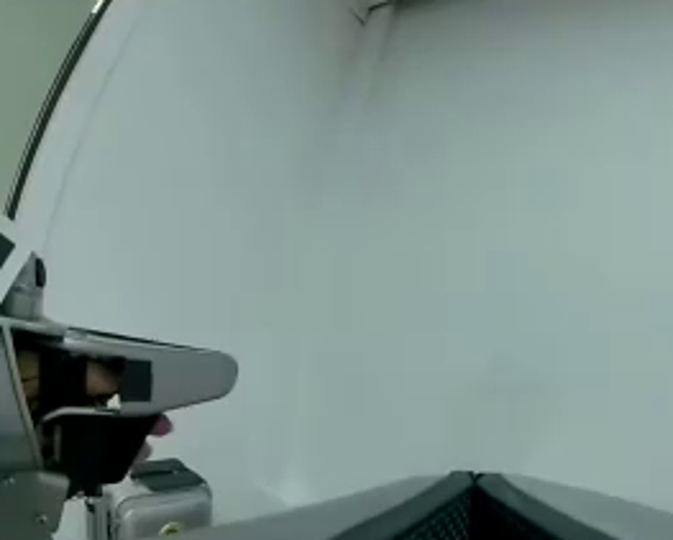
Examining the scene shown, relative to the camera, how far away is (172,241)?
4.258ft

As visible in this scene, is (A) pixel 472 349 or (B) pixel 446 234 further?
(B) pixel 446 234

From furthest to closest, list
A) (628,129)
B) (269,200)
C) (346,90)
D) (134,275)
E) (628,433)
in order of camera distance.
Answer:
(346,90), (269,200), (134,275), (628,129), (628,433)

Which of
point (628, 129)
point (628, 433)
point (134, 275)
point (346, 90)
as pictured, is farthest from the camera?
point (346, 90)

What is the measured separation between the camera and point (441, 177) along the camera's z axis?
133.9 cm

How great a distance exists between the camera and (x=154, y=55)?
1210 mm

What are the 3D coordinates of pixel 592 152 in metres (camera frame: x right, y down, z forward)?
(0.750, -0.381, 0.973)

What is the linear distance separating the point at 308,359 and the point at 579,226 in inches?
44.53

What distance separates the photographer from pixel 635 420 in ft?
2.40

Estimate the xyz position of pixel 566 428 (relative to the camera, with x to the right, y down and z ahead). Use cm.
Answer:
(59.0, 43.7, 85.4)

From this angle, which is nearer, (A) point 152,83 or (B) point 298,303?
(A) point 152,83

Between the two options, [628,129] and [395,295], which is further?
[395,295]

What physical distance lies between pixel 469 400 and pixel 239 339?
84.5 cm

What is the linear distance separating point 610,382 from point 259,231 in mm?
1292

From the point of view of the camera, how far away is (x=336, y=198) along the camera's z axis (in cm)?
164.6

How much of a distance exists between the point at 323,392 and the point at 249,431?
317mm

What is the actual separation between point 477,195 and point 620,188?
47.1cm

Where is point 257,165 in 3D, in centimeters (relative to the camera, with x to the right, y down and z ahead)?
(-30.5, -38.8, 150.2)

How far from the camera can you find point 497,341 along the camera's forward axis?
1054 mm

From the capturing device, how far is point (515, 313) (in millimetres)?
1034

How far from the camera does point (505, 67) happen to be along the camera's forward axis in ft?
4.17

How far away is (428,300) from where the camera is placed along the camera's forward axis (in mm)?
1257

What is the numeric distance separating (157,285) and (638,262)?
56.35 inches
